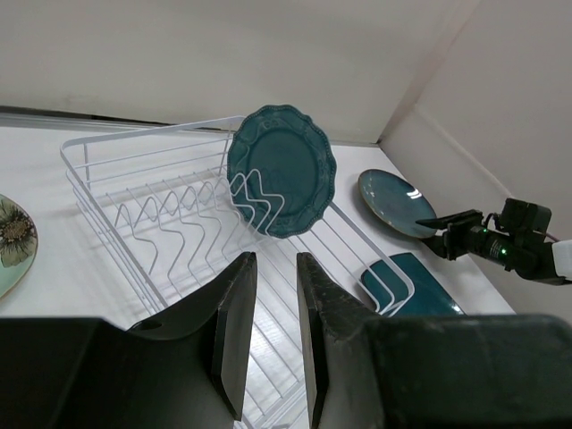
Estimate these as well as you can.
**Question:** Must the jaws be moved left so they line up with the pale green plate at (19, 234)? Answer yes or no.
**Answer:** Yes.

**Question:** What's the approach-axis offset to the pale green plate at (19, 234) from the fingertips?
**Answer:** Around 0.163 m.

